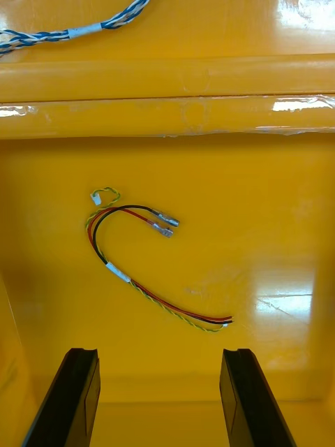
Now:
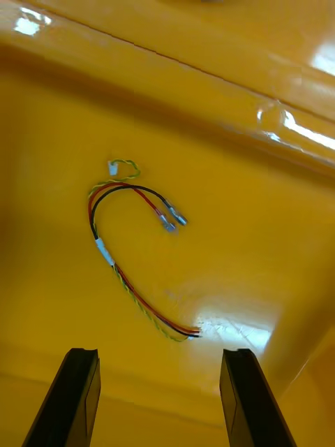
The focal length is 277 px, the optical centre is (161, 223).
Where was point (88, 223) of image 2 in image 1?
[94, 252]
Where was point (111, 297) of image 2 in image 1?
[139, 310]
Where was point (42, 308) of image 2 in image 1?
[84, 337]
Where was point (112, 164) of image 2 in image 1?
[94, 195]
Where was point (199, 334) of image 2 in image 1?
[232, 318]
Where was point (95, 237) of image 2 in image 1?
[105, 262]
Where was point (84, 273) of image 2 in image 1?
[108, 296]
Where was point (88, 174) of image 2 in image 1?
[78, 210]
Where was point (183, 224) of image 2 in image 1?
[176, 225]
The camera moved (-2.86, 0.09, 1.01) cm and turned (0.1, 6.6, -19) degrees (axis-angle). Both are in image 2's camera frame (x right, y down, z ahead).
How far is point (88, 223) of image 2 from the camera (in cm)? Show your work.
In image 1: (94, 252)
Lens distortion: small
Without the rotation = (94, 252) rotated by (-0.1, -6.6, 19) degrees = (53, 224)
Disparity in x = 53 - 88 = -35 px
Pixels from centre = 53 - 161 = -108 px
Depth = (focal length * move right - pixels from centre * move ahead) / disparity = (277 * (-2.86) - (-108) * 1.01) / (-35) = (-792.22 - (-109.08)) / (-35) = -683.14 / (-35) = 19.5 cm
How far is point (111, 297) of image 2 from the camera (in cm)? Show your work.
In image 1: (139, 310)
Lens distortion: small
Without the rotation = (139, 310) rotated by (-0.1, -6.6, 19) degrees = (79, 295)
Disparity in x = 79 - 111 = -32 px
Pixels from centre = 79 - 161 = -82 px
Depth = (focal length * move right - pixels from centre * move ahead) / disparity = (277 * (-2.86) - (-82) * 1.01) / (-32) = (-792.22 - (-82.82)) / (-32) = -709.4 / (-32) = 22.2 cm
